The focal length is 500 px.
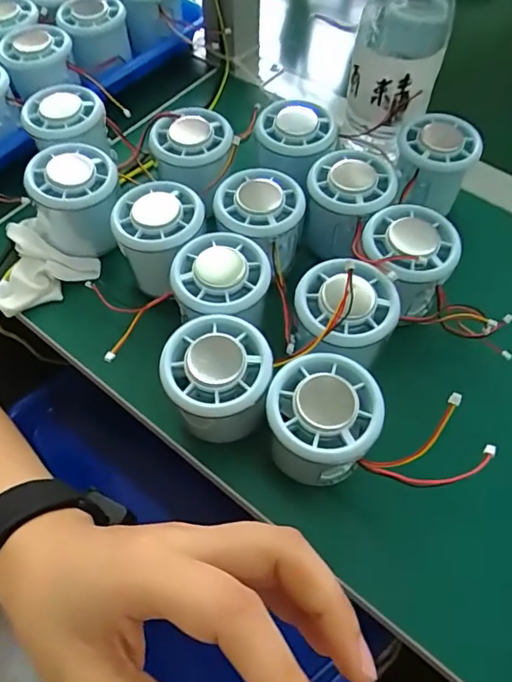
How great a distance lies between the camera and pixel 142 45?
0.47 meters

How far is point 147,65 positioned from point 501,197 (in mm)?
343

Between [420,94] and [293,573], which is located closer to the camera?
[293,573]

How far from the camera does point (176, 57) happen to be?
47.1 centimetres

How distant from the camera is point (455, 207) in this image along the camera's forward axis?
1.279ft

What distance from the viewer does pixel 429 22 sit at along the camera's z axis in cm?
45.2

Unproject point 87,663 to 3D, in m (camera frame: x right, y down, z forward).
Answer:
(-0.059, 0.112, 0.174)

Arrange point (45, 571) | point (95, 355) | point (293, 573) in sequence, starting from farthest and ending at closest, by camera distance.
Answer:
point (95, 355), point (45, 571), point (293, 573)

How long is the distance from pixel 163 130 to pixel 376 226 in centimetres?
16.4

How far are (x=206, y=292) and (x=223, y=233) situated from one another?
1.59 inches

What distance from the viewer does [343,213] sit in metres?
0.31

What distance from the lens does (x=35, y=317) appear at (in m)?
0.34

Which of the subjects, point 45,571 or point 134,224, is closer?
point 45,571

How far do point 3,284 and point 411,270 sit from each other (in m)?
0.27

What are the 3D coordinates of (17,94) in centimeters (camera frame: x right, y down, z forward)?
(-19.0, -19.6, 39.9)

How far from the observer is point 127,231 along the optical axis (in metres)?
0.31

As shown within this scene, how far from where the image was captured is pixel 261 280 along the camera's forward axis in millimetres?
281

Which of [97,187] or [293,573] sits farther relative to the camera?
[97,187]

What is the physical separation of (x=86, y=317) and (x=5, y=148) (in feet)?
0.53

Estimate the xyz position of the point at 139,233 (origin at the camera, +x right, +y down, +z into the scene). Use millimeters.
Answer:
(-71, -65, 302)

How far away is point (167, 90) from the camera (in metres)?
0.47

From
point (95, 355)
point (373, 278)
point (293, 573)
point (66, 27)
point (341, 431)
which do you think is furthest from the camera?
point (66, 27)

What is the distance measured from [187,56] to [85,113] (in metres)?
0.17
